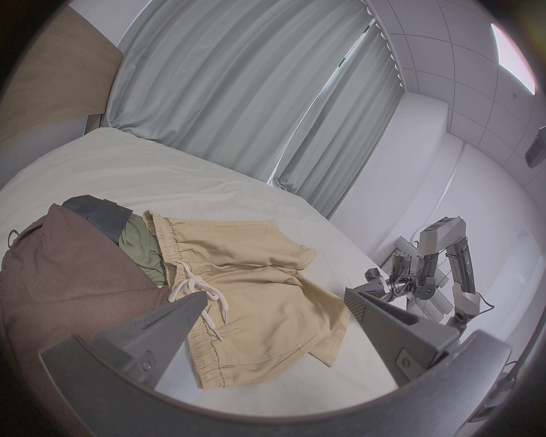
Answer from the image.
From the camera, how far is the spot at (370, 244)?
The z-distance from the camera to the spot at (370, 244) is 1984 millimetres.
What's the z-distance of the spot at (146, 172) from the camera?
Looking through the camera, the spot at (146, 172) is about 413 millimetres away.
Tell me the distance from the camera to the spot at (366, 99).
The spot at (366, 99) has a depth from the camera of 1270 millimetres.
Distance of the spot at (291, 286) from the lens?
The picture puts the spot at (291, 286) at a depth of 333 millimetres.
